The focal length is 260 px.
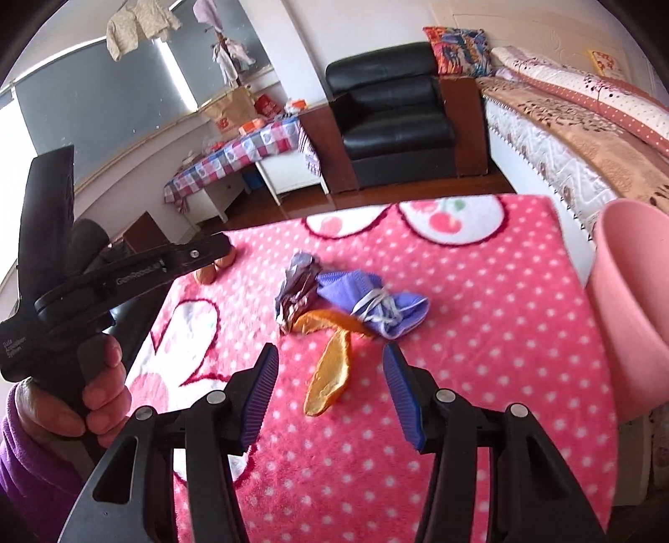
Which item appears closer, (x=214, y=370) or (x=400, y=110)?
(x=214, y=370)

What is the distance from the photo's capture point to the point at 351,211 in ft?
0.983

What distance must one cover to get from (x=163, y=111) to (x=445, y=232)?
2.415 m

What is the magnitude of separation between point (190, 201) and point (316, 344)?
6.489 feet

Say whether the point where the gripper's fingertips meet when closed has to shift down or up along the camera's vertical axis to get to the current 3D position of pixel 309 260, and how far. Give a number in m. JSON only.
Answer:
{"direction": "up", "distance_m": 0.058}

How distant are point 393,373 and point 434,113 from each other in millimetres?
1316

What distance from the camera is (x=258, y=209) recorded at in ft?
5.719

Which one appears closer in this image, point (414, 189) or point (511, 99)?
point (511, 99)

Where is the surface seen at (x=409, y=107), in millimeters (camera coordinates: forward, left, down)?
(1153, -434, -986)

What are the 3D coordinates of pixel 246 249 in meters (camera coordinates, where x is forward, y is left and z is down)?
(0.345, 0.120, -0.047)

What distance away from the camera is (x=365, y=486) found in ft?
0.393

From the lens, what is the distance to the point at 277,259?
12.06 inches

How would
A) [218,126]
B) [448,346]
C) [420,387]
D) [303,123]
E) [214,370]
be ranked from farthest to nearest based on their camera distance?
1. [218,126]
2. [303,123]
3. [214,370]
4. [448,346]
5. [420,387]

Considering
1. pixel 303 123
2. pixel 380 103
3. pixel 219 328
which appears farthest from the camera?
pixel 380 103

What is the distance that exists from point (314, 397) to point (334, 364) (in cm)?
2.8

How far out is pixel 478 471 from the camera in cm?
10.1

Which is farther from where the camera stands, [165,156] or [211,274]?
[165,156]

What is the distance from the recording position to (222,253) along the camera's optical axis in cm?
17.2

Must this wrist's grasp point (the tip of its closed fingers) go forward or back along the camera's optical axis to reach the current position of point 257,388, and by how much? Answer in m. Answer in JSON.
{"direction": "back", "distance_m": 0.044}

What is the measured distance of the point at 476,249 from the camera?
0.209m

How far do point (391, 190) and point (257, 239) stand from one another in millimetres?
1100

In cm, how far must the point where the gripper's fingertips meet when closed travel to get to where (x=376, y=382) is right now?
5.9

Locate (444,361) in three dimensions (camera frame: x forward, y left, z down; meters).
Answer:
(0.160, -0.077, 0.053)

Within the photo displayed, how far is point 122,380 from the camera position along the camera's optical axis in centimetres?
11.1

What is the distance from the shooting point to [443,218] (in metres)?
0.242

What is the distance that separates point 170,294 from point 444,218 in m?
0.385

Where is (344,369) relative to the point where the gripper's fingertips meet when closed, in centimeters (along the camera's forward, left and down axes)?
(4.4, -0.7, 2.3)
